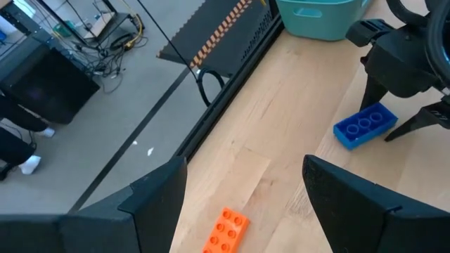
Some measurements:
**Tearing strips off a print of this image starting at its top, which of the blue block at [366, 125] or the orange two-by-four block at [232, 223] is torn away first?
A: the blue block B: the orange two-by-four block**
A

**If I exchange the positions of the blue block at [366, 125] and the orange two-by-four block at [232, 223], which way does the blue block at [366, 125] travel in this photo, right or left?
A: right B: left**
B

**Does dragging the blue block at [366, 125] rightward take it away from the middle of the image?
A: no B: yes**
B

